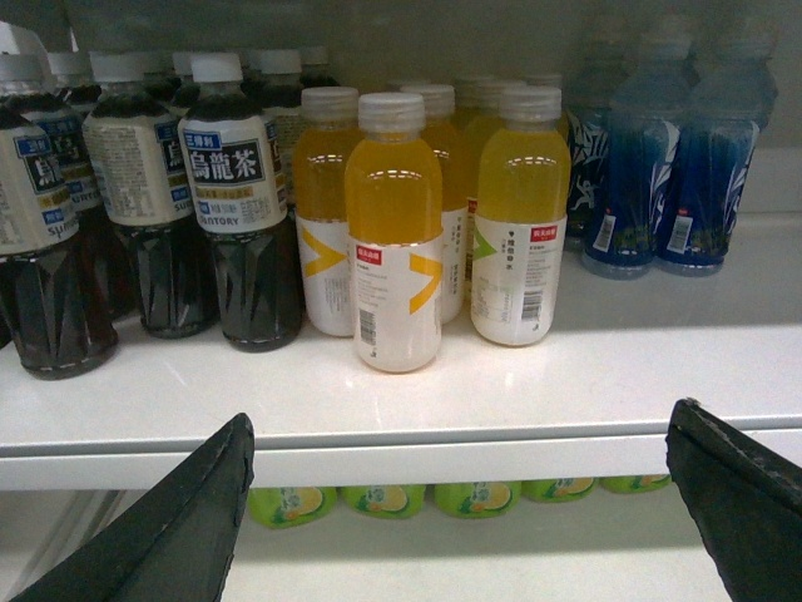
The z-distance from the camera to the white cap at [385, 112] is 28 cm.
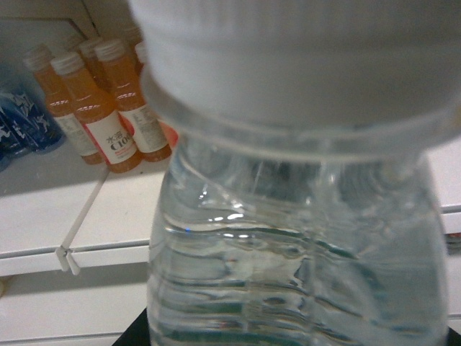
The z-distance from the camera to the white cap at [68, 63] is 40 cm.
